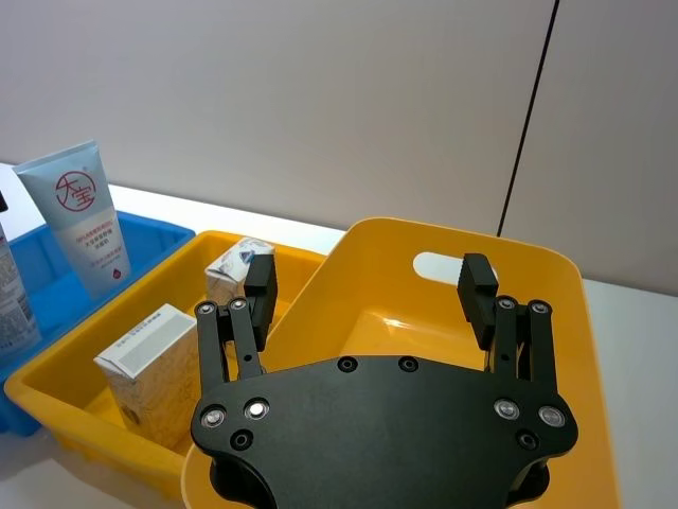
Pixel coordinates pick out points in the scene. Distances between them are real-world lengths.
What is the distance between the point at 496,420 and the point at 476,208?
1.332 ft

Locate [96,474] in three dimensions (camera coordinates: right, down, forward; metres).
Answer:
(-0.188, 0.170, 0.317)

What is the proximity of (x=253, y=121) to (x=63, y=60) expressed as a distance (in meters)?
0.335

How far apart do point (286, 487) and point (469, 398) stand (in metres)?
0.052

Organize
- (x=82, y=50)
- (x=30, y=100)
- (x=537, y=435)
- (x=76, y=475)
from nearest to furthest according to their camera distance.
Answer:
(x=537, y=435), (x=76, y=475), (x=82, y=50), (x=30, y=100)

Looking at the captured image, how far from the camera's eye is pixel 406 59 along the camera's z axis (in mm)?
430

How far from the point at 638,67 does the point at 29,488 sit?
1.977ft

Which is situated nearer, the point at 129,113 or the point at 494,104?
the point at 494,104

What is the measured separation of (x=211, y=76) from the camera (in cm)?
53.1

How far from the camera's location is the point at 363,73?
0.454m

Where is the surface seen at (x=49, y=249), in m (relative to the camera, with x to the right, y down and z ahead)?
(-0.348, -0.005, 0.491)

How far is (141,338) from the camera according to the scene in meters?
0.284

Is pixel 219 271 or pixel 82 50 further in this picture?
pixel 82 50

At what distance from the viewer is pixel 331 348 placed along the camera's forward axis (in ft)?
1.245

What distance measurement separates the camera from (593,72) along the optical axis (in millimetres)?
376

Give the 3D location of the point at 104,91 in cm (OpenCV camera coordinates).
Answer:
(-35.5, -24.2, 61.7)

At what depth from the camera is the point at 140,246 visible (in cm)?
51.1

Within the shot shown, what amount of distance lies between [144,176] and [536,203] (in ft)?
1.916

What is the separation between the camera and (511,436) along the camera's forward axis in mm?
103

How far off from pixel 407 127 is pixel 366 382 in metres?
0.397

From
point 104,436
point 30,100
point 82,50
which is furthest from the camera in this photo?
point 30,100

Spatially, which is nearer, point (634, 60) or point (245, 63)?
point (634, 60)

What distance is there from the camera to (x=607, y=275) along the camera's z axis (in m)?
0.462
